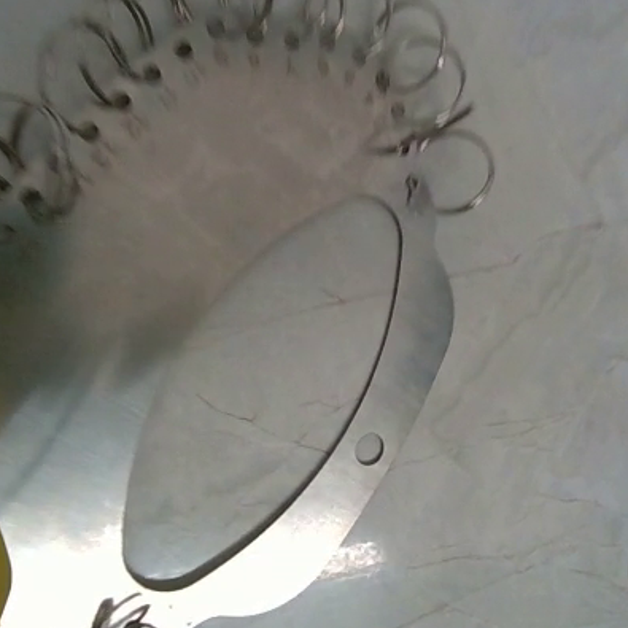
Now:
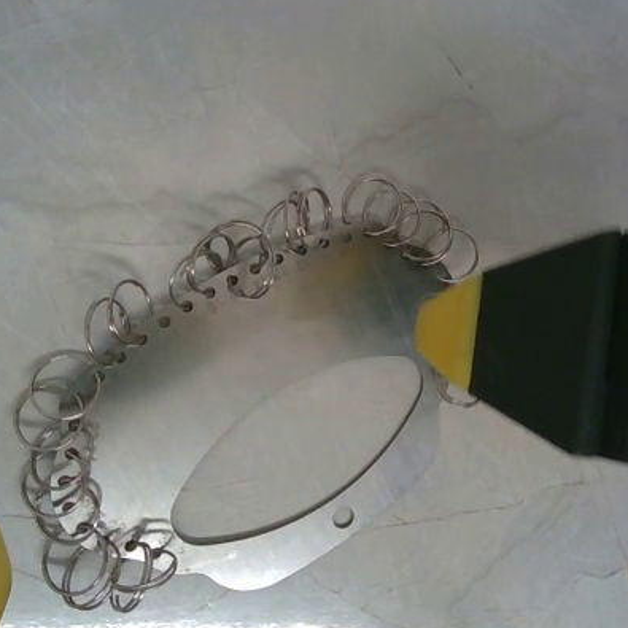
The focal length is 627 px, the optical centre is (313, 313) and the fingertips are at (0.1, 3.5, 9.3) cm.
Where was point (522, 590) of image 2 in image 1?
[536, 390]
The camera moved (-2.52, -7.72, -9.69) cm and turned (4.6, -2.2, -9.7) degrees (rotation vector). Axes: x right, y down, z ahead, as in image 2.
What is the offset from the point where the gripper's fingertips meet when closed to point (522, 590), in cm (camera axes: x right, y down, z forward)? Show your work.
In image 1: (536, 390)
Lens distortion: small
With the camera's turn undone = (536, 390) rotated by (-4.6, 2.2, 9.7) degrees = (546, 483)
Disparity in y = 483 − 590 = -107 px
Pixels from centre = 483 − 313 = 170 px
Depth = (focal length × move down − pixels from centre × move ahead) / disparity = (627 × (-7.72) − 170 × (-9.69)) / (-107) = (-4840.44 − (-1647.3)) / (-107) = -3193.14 / (-107) = 29.8 cm
Right of the camera ≈ 10.0 cm
Down from the camera ≈ 13.3 cm
Offset = (right, down, depth) − fingertips = (10.0, 13.3, 29.8) − (0.1, 3.5, 9.3) = (9.9, 9.8, 20.5) cm
Between the fingers? no
